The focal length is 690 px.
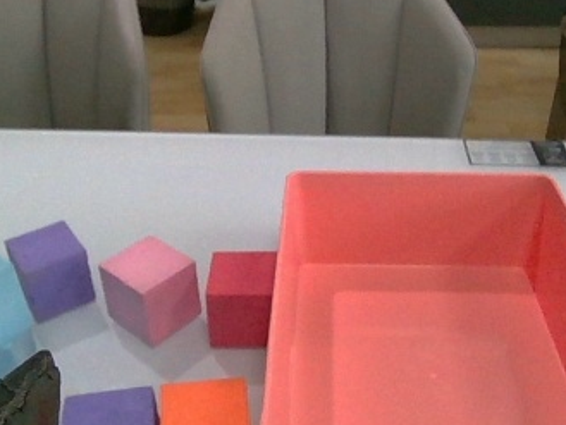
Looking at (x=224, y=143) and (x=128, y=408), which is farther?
(x=224, y=143)

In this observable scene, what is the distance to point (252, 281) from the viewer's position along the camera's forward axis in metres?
0.568

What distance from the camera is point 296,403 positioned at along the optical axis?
531 mm

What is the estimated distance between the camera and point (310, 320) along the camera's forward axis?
0.614m

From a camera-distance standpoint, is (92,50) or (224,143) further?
(92,50)

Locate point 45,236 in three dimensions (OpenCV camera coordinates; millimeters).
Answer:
(-217, 22, 626)

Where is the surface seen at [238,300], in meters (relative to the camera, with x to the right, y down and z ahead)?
(-0.037, 0.072, 0.559)

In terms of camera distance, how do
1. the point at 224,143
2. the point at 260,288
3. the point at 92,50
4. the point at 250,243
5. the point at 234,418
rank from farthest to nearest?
the point at 92,50, the point at 224,143, the point at 250,243, the point at 260,288, the point at 234,418

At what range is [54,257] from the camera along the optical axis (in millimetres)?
603

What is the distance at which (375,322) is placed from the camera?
0.611m

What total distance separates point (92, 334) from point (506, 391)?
1.173ft

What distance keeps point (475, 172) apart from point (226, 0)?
0.599m

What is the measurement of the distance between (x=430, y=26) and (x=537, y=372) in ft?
2.244

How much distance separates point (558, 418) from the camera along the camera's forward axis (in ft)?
1.690

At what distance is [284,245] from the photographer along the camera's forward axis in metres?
0.552

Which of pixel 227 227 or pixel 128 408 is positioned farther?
pixel 227 227

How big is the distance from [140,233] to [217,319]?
0.212m

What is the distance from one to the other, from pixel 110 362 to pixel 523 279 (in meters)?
0.393

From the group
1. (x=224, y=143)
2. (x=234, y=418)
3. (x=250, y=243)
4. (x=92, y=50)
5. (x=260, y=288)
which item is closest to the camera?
(x=234, y=418)

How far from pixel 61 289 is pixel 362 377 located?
0.917 feet

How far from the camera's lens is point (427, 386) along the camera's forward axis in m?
0.546

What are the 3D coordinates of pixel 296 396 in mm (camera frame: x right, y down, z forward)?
(11, 146, 538)

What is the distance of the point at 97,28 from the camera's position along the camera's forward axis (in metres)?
1.159
